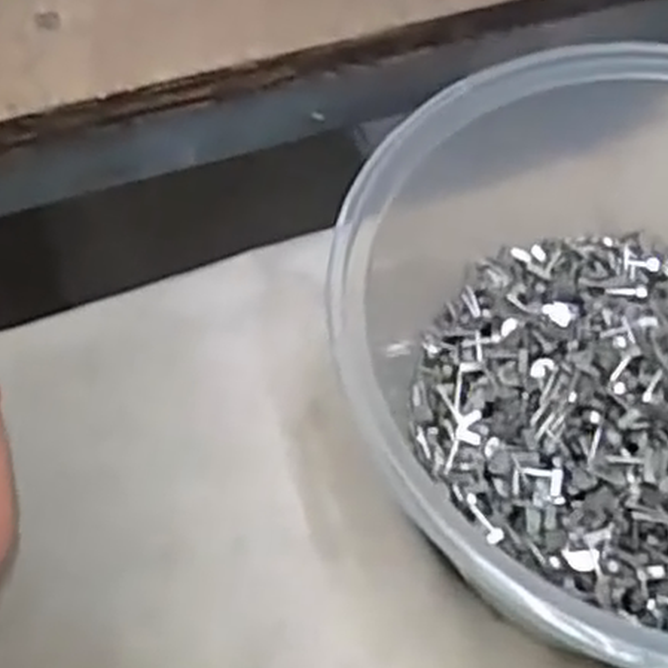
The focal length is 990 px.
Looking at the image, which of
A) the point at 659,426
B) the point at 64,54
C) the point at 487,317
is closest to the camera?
the point at 659,426

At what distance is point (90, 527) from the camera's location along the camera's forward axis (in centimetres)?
23.9

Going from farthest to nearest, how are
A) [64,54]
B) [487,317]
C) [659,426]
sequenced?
[64,54] > [487,317] > [659,426]

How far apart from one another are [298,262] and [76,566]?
0.101 m

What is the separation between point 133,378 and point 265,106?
0.115m

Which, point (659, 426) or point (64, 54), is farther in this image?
point (64, 54)

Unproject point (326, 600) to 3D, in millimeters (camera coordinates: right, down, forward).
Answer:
(-2, 60, 231)

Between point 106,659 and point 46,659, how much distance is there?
0.042 feet

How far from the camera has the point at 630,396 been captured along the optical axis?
0.224 meters

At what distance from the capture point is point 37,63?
0.278 meters

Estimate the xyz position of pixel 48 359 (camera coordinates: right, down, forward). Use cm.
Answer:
(-7.5, 0.6, 26.4)

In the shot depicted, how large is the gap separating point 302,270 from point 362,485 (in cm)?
6.8

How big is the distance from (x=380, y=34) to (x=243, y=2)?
4.4 centimetres

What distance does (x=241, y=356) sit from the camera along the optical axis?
0.265 metres

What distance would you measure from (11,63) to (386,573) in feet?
0.568

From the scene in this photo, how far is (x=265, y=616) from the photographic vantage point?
0.230 metres

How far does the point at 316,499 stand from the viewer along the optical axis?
0.244m

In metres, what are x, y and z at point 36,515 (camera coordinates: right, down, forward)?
(-0.069, 0.042, 0.239)

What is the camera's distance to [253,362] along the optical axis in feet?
0.866

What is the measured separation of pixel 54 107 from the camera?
27.4 cm

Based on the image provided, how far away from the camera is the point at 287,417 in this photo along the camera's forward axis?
0.836ft

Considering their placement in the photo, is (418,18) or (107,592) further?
(418,18)

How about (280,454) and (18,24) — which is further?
(18,24)
